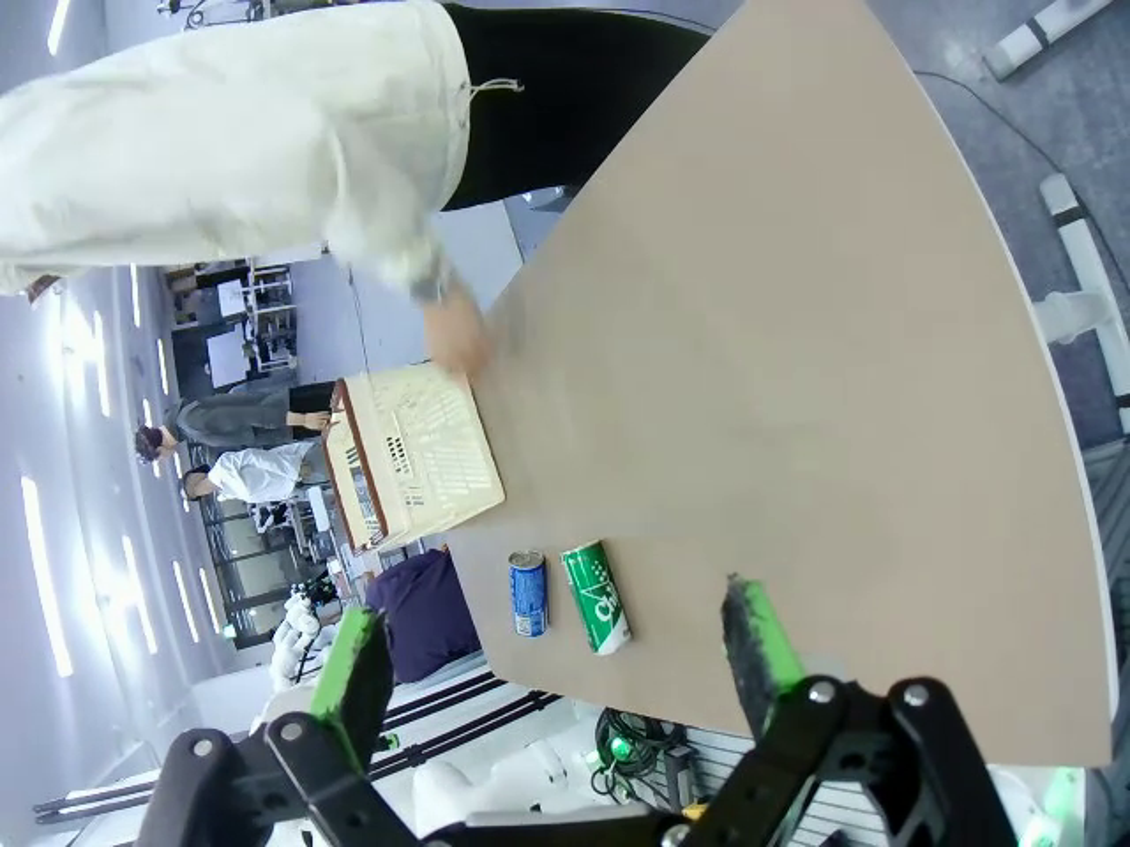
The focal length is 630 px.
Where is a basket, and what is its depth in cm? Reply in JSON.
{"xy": [410, 459], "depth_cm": 95.5}
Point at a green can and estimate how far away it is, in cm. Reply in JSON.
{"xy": [587, 563], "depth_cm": 74.9}
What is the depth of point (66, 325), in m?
3.95
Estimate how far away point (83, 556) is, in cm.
344.5
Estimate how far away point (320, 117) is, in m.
0.59
